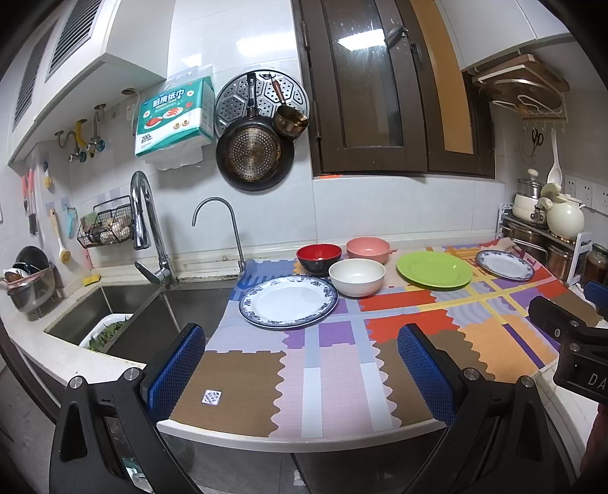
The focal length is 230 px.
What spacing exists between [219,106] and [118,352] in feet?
2.284

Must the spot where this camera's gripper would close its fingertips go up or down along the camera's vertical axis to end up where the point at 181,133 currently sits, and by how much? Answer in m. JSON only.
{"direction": "up", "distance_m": 0.347}

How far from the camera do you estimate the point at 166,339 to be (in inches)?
16.55

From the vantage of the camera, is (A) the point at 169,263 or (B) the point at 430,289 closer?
(B) the point at 430,289

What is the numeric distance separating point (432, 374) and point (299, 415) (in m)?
0.237

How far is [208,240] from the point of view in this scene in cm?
71.1

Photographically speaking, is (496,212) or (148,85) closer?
(148,85)

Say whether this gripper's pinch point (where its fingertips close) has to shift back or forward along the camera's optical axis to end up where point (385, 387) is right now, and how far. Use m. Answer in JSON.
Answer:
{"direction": "forward", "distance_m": 0.138}

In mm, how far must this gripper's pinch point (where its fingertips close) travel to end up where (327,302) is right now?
351

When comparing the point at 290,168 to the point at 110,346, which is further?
the point at 290,168

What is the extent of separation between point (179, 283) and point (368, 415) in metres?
0.659

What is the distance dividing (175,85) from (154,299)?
672mm

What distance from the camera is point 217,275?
0.692 metres

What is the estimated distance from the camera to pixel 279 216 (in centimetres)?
68.0

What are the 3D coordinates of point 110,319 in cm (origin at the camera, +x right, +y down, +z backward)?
(-74.7, 24.0, -66.5)

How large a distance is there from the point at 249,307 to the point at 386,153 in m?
0.558

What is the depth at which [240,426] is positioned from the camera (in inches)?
9.13

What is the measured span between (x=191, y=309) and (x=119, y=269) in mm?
529

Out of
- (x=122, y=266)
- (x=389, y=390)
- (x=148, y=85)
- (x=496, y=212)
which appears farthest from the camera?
(x=122, y=266)

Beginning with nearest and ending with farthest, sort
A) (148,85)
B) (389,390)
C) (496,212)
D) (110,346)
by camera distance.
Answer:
(389,390), (110,346), (148,85), (496,212)

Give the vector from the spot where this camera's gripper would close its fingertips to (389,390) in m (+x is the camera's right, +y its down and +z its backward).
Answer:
(0.119, 0.144, -0.132)

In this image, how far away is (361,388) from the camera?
0.275m

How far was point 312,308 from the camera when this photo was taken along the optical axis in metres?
0.472

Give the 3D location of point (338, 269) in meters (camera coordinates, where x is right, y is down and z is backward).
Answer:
(0.087, 0.025, -0.542)

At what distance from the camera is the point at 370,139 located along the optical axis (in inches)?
24.79

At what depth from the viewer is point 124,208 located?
0.658m

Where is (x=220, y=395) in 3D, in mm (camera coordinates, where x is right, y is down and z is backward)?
(-115, 196, -278)
